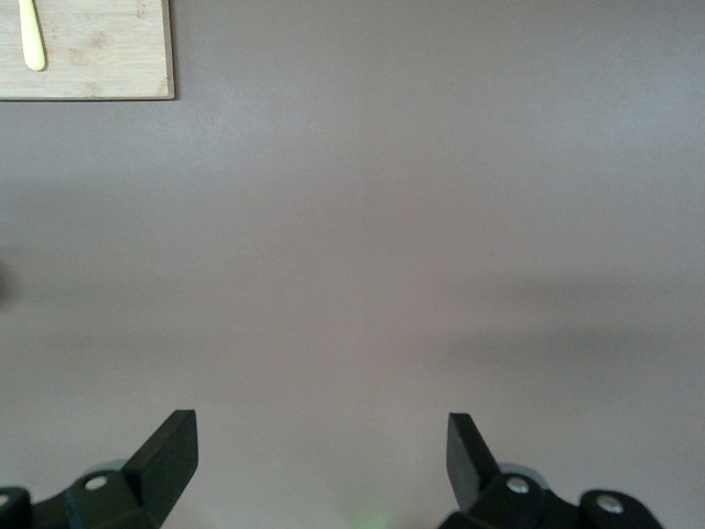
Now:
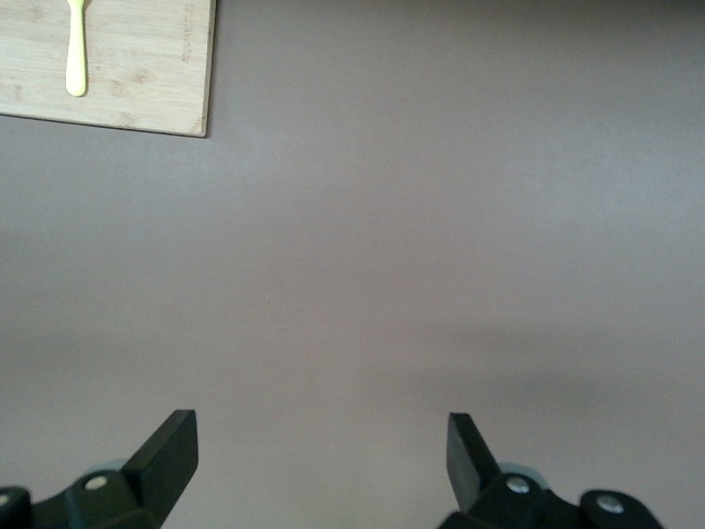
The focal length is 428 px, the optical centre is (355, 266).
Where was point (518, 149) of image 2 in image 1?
[512, 69]
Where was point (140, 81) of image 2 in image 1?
[98, 45]
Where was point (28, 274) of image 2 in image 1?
[24, 261]
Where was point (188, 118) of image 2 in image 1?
[153, 80]
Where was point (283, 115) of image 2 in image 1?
[252, 64]
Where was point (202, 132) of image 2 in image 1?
[169, 94]
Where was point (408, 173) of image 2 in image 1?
[392, 112]
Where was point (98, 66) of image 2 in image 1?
[54, 35]
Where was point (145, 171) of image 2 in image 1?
[120, 142]
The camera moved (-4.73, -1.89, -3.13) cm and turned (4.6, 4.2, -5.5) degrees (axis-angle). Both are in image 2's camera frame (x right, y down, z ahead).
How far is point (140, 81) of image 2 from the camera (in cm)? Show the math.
In image 1: (98, 45)
Lens distortion: small
Corrected for the turn = (98, 45) rotated by (-4.6, -4.2, 5.5) degrees = (86, 53)
Disparity in x = 86 - 140 = -54 px
Pixels from centre = 86 - 355 = -269 px
Depth = (focal length * move right - pixels from centre * move ahead) / disparity = (428 * (-4.73) - (-269) * (-3.13)) / (-54) = (-2024.44 - 841.97) / (-54) = -2866.41 / (-54) = 53.1 cm
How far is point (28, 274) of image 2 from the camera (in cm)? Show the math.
In image 1: (24, 261)
Lens distortion: small
Corrected for the turn = (24, 261) rotated by (-4.6, -4.2, 5.5) degrees = (-28, 261)
Disparity in x = -28 - 28 = -56 px
Pixels from centre = -28 - 355 = -383 px
Depth = (focal length * move right - pixels from centre * move ahead) / disparity = (428 * (-4.73) - (-383) * (-3.13)) / (-56) = (-2024.44 - 1198.79) / (-56) = -3223.23 / (-56) = 57.6 cm
